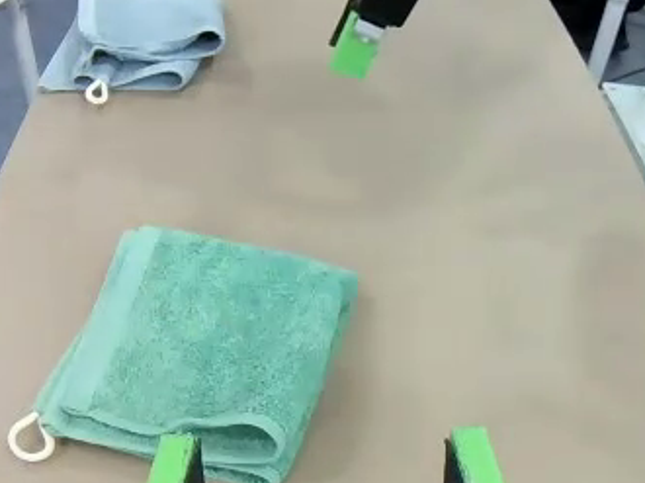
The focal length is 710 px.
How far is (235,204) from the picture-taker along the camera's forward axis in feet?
1.899

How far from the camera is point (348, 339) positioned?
490mm

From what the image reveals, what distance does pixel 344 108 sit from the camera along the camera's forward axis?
2.230 ft

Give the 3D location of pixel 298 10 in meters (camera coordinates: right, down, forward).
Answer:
(-0.029, -0.276, 0.818)

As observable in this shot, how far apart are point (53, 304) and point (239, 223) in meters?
0.160

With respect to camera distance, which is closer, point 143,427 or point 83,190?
point 143,427

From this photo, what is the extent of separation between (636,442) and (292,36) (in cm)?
55.4

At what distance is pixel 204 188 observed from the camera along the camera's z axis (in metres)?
0.592

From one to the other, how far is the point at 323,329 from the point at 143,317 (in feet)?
0.418

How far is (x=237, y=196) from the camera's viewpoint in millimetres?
586

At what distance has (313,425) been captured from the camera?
0.442 meters

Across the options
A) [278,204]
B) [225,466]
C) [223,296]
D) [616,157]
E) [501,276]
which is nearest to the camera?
[225,466]

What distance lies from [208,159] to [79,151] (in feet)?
0.402

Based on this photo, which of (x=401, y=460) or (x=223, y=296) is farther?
(x=223, y=296)

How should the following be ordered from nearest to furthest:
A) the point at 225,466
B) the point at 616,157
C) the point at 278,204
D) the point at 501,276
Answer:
the point at 225,466
the point at 501,276
the point at 278,204
the point at 616,157

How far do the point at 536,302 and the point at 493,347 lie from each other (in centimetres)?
6.0

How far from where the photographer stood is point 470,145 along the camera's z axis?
0.651 meters

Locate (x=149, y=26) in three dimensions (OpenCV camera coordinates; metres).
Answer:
(-0.187, -0.235, 0.732)

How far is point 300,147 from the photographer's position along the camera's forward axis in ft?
2.078

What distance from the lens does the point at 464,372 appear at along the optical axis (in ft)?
1.560

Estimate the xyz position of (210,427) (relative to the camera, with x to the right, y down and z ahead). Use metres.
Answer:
(-0.070, 0.115, 0.426)

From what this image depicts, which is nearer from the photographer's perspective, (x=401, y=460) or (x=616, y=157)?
(x=401, y=460)

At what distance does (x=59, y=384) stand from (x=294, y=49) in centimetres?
45.3
